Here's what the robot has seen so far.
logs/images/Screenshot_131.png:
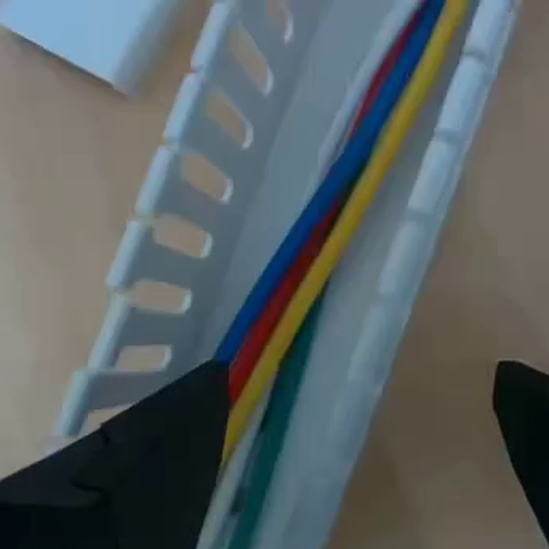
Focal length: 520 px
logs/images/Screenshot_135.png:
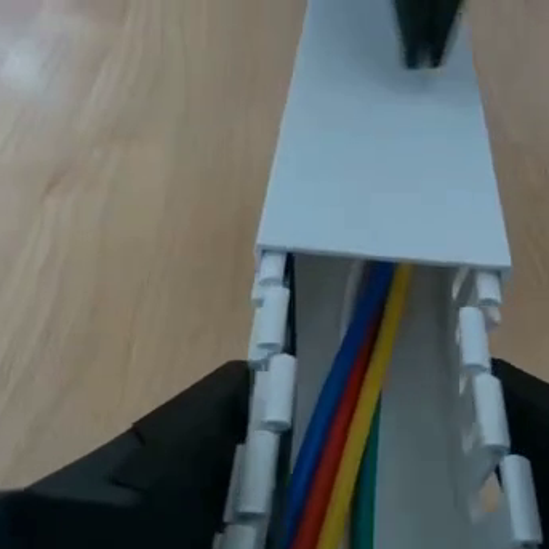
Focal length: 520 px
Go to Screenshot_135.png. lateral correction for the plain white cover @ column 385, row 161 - 4 mm to the right
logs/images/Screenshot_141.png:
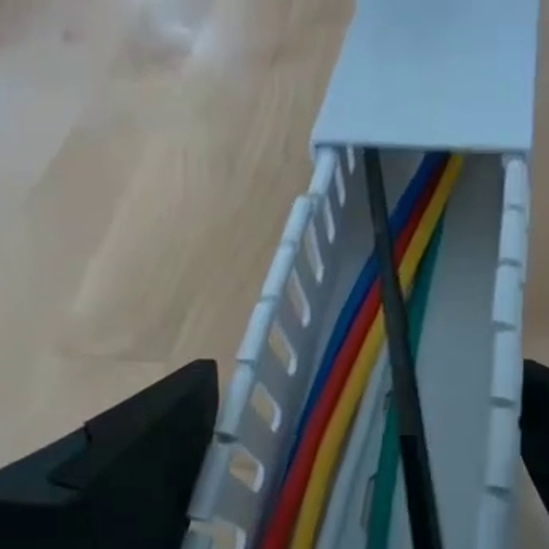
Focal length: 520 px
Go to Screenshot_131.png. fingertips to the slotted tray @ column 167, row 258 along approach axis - 18 mm
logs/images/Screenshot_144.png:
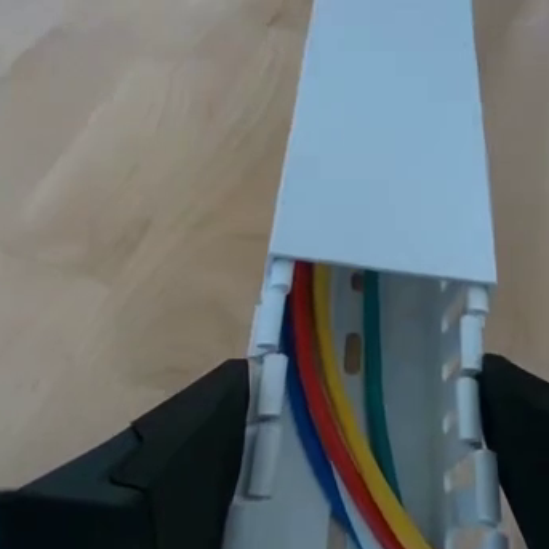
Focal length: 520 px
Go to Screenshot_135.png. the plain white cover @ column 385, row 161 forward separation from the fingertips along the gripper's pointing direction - 23 mm
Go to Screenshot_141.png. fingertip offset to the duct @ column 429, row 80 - 16 mm to the right / 61 mm up / 40 mm forward
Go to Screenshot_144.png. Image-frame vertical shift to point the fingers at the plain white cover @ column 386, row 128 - up
